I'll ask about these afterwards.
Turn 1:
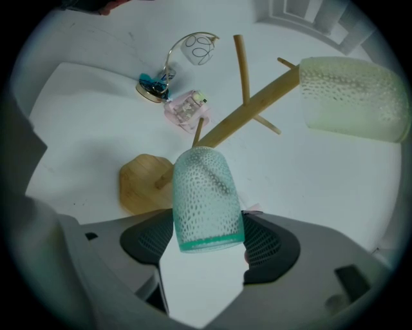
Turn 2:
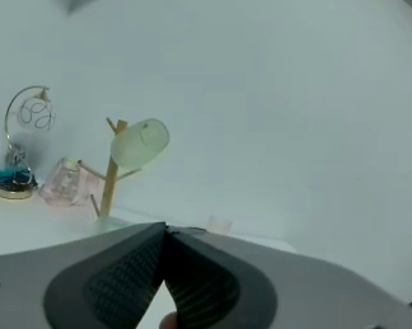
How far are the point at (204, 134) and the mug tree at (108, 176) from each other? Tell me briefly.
Roughly 463 mm in a straight line.
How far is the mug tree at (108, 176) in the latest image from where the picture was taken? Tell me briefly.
Approximately 347 mm.
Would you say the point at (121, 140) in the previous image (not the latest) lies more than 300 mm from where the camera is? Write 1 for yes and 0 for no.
0
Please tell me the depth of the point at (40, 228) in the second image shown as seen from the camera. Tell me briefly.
Roughly 404 mm.
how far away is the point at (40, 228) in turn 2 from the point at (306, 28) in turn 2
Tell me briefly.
About 1315 mm, straight-line.
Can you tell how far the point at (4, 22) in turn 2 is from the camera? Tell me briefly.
About 300 mm from the camera.
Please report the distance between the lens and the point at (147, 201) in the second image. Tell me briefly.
About 747 mm.
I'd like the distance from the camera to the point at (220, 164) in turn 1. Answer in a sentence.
The camera is 96 mm from the point at (220, 164) in turn 1.
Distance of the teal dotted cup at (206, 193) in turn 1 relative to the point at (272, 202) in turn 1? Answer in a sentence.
That's roughly 553 mm.
